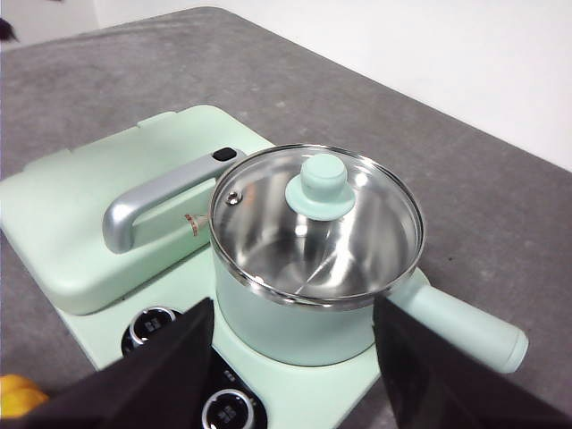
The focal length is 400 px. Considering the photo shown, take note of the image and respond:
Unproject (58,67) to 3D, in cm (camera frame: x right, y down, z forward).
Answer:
(-41.0, -25.5, 70.8)

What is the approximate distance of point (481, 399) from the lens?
71 millimetres

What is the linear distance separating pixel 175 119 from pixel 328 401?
0.345 metres

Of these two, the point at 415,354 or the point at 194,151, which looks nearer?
the point at 415,354

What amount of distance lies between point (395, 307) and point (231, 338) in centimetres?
22.9

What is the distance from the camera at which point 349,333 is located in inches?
10.92

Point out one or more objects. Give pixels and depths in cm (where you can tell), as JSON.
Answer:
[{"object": "lid", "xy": [268, 222]}, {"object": "chrome handle", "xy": [156, 198], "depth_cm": 32.2}, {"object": "steamer", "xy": [294, 326], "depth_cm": 26.6}]

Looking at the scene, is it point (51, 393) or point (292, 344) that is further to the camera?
point (51, 393)

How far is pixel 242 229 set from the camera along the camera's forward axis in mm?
311

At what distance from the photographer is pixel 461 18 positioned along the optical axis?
62.7cm

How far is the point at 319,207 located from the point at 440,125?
0.489 meters

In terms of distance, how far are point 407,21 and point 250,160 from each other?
0.516 metres

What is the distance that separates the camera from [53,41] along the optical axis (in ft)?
2.555

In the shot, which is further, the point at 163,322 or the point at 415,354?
the point at 163,322

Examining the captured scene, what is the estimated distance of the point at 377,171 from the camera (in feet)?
1.071

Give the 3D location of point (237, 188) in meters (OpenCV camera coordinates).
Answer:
(-0.044, -0.020, 0.316)

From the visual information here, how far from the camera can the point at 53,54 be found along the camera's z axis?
740mm

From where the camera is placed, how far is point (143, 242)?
330mm
